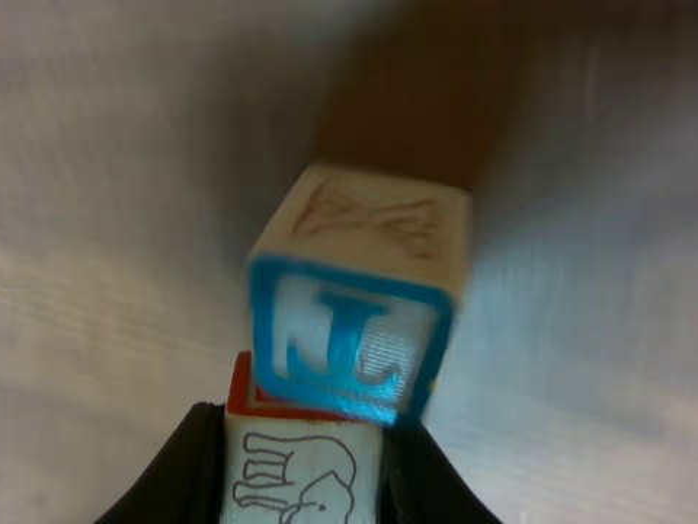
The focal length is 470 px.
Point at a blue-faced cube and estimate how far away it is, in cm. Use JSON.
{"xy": [359, 255], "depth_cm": 6.9}
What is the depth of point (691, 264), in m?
0.078
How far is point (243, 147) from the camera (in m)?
0.092
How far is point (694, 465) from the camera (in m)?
0.101
